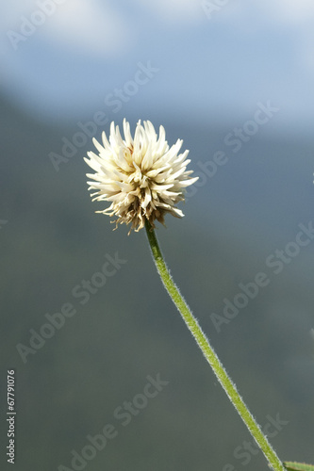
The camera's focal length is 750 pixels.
Could you tell me whether the cream colored florets seen at (139, 174) would fit into a gap 4 cm wide? (Y/N)
Y.
What's the depth to the cream colored florets seen at (139, 174)?
~15.9 cm.
